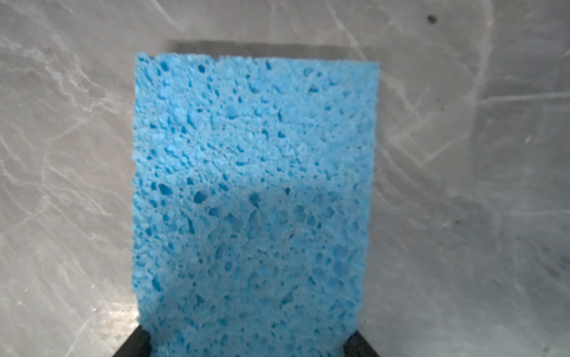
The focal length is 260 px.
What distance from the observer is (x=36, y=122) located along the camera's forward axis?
8.9 centimetres

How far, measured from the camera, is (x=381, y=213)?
10.1cm

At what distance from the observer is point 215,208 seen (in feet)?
0.258

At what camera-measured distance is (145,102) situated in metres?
0.075

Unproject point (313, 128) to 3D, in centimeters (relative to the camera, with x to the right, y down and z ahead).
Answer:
(0.8, -1.4, 8.2)

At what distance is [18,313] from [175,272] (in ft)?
0.256

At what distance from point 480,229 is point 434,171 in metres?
0.026

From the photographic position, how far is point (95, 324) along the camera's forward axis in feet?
0.303

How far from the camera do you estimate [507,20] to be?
104mm

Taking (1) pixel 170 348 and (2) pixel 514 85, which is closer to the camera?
(1) pixel 170 348

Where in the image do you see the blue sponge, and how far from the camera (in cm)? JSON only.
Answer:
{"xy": [253, 161], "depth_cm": 8.0}

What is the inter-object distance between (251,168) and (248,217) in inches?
0.58

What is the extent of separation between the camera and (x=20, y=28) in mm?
88

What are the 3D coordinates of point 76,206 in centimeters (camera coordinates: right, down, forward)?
(-8.3, 1.0, 9.1)

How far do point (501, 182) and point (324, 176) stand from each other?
0.068m

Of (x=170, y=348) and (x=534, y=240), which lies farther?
(x=534, y=240)

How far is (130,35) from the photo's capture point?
0.303ft

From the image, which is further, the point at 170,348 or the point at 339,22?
the point at 339,22
